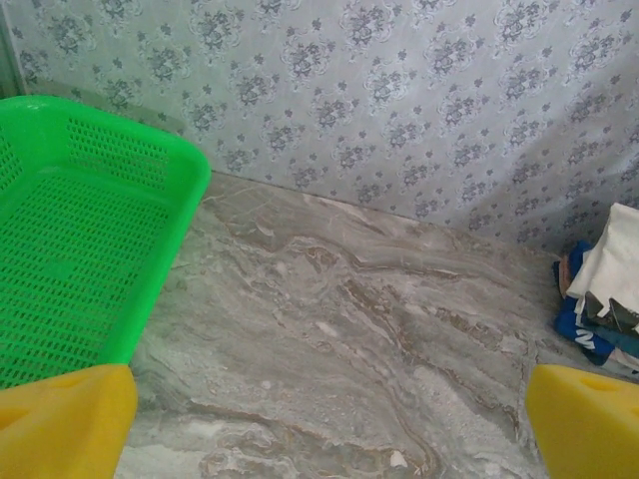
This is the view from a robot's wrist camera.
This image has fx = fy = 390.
Input: Quick one: depth of the point at column 478, row 162?
Output: 63.9cm
Input: Find the depth of the point at column 373, row 449.
Output: 45.9cm
Input: Can you tell how far the point at column 598, row 107 is from the camera?
Output: 56.1cm
Input: Taking 100cm as the threshold, is the point at column 472, row 417 beyond it from the camera? True or false?
Output: false
Input: Tell me the distance from the viewpoint to the point at column 97, row 65.
Output: 51.1cm
Input: Is the point at column 28, row 232 more in the foreground than the point at column 154, row 284? True or false?
Output: false
